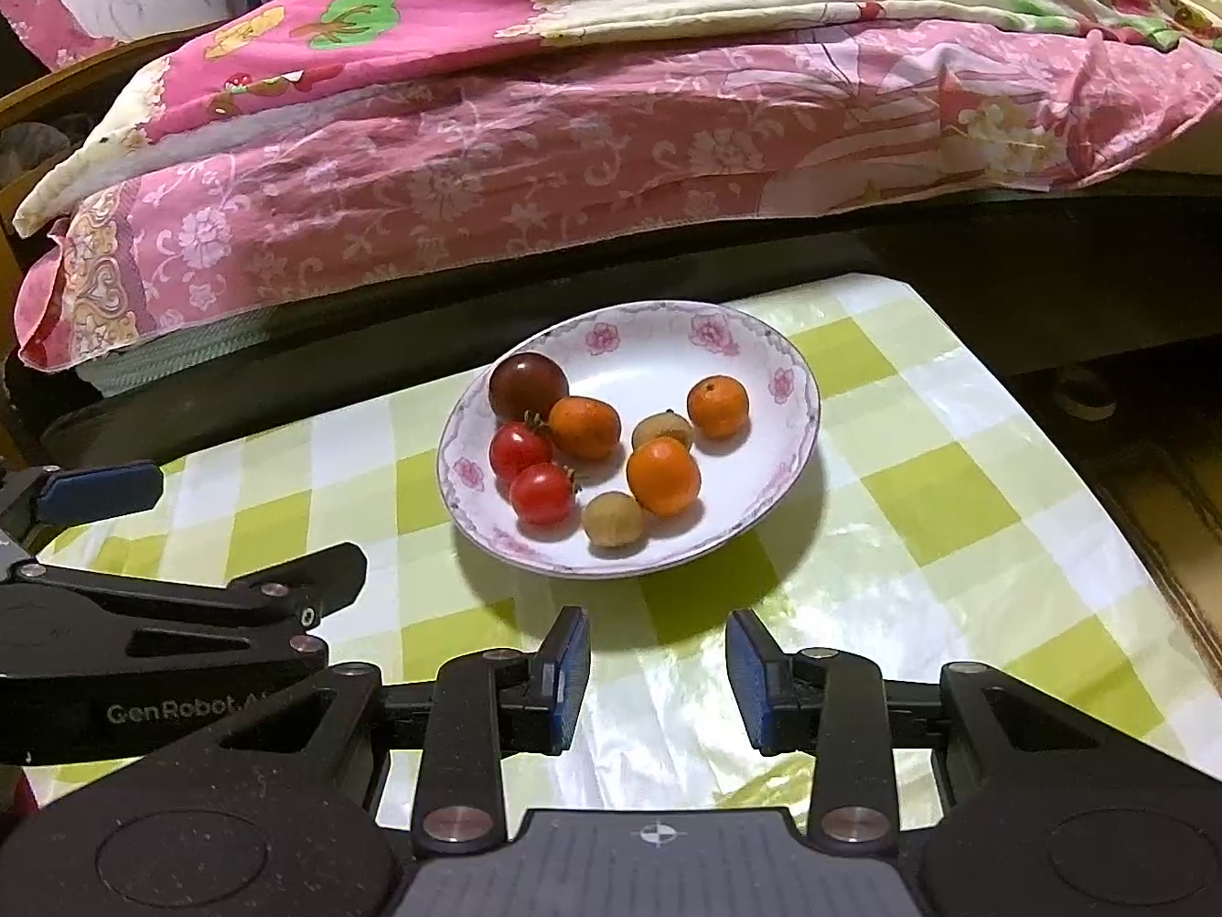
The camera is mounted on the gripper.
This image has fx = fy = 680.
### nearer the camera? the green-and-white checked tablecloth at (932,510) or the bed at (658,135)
The green-and-white checked tablecloth is closer.

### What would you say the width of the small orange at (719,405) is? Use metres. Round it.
Around 0.03 metres across.

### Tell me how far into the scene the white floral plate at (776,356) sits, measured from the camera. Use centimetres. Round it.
About 34 centimetres from the camera.

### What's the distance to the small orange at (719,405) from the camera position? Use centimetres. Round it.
I'd estimate 32 centimetres.

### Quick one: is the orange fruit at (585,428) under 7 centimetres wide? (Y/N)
Y

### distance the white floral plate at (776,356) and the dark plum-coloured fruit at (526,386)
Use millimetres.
~127 millimetres

